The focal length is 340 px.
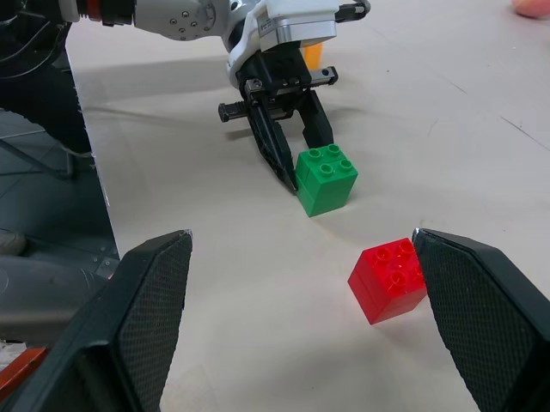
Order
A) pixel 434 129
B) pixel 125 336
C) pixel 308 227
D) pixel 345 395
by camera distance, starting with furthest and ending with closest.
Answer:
pixel 434 129
pixel 308 227
pixel 345 395
pixel 125 336

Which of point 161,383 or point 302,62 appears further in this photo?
point 302,62

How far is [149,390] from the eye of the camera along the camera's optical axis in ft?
0.221

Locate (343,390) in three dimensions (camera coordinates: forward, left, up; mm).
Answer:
(167, -36, -92)

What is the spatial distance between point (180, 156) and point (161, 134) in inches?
1.40

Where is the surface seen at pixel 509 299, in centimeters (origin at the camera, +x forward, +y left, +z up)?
(6.3, -4.5, -1.8)

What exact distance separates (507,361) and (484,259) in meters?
0.020

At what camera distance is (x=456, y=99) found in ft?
1.175

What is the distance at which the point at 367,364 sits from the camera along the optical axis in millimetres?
176

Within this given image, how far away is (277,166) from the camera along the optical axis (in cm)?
25.3

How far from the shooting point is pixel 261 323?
0.618 ft

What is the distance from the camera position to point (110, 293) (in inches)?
2.52

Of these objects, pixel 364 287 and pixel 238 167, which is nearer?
pixel 364 287

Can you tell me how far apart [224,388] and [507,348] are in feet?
0.452

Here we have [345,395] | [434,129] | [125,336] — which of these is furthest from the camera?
[434,129]

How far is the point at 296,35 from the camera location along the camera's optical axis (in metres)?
0.215

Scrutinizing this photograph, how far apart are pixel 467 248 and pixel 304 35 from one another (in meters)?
0.185

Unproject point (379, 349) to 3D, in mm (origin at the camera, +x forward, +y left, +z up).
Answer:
(181, -59, -77)

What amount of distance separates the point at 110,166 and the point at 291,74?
15.7 cm

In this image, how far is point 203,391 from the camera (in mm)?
165

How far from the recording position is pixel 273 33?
0.715 feet

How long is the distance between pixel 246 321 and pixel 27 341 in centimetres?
33.9

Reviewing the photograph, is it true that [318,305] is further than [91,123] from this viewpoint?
No
